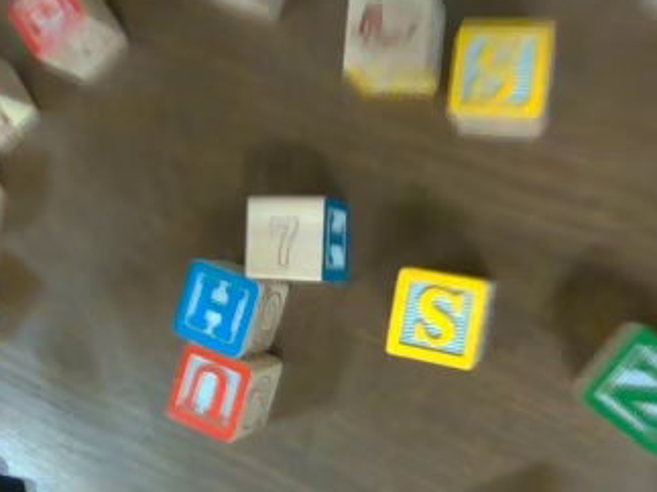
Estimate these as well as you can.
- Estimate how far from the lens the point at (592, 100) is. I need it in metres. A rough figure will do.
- 0.24 metres
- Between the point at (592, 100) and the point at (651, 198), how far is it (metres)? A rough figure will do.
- 0.04 metres
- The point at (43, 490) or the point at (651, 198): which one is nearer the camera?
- The point at (651, 198)
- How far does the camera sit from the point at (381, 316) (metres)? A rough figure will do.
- 0.26 metres
